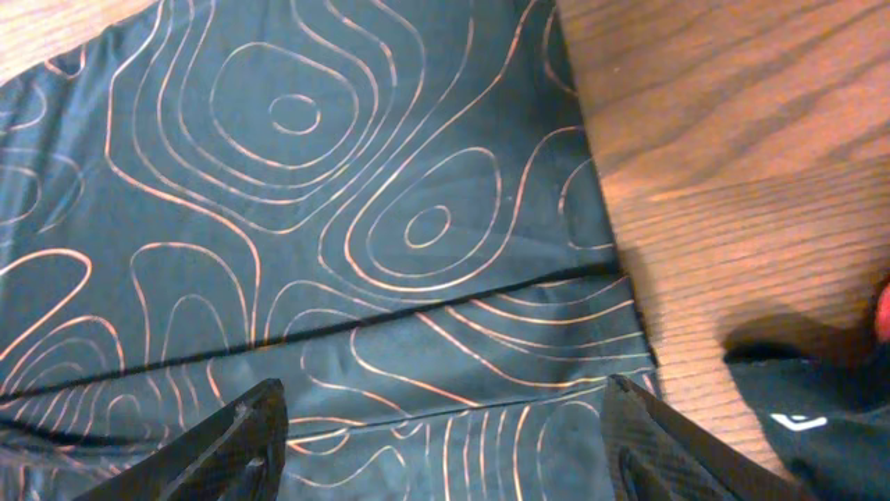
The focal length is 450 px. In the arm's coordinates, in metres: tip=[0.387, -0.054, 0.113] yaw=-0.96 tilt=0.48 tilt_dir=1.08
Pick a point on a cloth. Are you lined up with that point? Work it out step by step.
Cloth: at (303, 210)
Spot straight below the gripper: (502, 321)
Gap right in the image ≈ -0.104 m
Gap up in the image ≈ 0.054 m
Image right, in the arm's axes = (cos(yaw), sin(yaw)) = (cos(-0.96), sin(-0.96)) = (0.574, -0.819)
Image up, in the arm's axes = (-sin(yaw), cos(yaw)) = (0.819, 0.574)
Move = gap right · image right + gap up · image up = -0.104 · (0.574, -0.819) + 0.054 · (0.819, 0.574) = (-0.015, 0.116) m
Target = tip + move = (0.387, -0.054) + (-0.015, 0.116) = (0.372, 0.062) m
Length of the move = √((-0.015)² + 0.116²) = 0.117 m
Lined up (within 0.02 m)? 0.117 ≥ 0.02, so no
